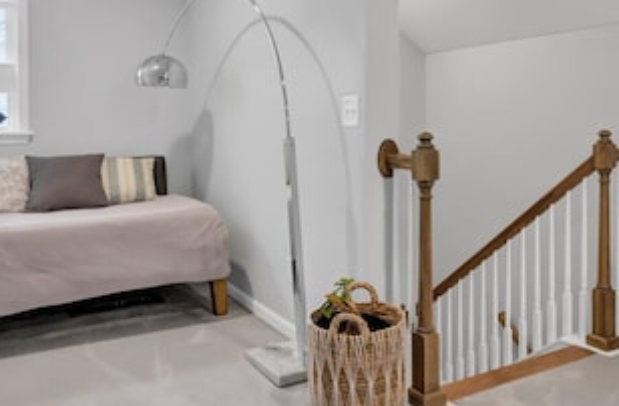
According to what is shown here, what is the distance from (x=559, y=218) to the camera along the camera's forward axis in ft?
14.0

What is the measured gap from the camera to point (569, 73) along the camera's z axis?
13.4 ft

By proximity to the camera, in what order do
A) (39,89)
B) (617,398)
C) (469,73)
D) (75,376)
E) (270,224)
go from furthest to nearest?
(469,73) > (39,89) > (270,224) > (75,376) > (617,398)

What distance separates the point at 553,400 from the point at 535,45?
280cm

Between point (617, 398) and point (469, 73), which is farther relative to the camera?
point (469, 73)

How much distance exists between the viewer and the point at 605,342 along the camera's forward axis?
2.83 metres

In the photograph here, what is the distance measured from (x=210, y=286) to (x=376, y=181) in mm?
1646

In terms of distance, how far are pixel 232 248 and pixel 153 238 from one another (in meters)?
0.58

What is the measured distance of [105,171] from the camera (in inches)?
153

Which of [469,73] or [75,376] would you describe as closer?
[75,376]

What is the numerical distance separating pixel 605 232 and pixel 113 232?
7.84 ft

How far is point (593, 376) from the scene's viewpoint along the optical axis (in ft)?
8.40

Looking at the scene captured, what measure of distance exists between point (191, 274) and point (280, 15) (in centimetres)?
145

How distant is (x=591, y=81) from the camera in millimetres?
3947

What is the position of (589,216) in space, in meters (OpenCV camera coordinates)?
(1.84, 0.08, 4.04)

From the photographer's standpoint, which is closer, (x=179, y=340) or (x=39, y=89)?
(x=179, y=340)

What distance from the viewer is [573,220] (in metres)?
4.22

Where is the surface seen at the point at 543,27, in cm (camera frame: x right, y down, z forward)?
(159, -119, 407)

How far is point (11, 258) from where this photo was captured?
9.98ft

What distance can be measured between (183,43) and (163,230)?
1.60 metres

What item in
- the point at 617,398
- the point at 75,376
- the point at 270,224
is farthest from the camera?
the point at 270,224

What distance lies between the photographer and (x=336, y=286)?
2510 mm

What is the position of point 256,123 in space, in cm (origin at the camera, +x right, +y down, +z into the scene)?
(-28, -44, 339)
